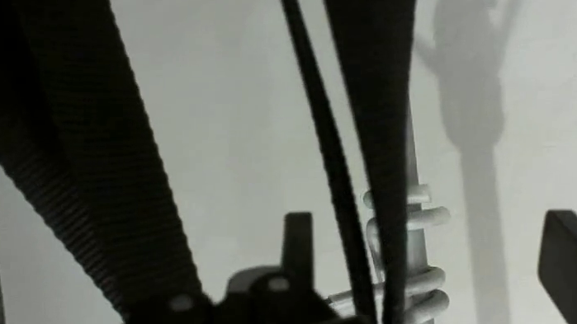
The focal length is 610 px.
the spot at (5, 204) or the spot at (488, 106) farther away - the spot at (5, 204)
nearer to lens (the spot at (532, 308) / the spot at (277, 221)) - the spot at (532, 308)
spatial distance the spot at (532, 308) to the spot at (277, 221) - 303 mm
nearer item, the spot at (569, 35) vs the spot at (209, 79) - the spot at (569, 35)
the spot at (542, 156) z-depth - 486 mm
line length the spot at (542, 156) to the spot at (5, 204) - 1044 mm
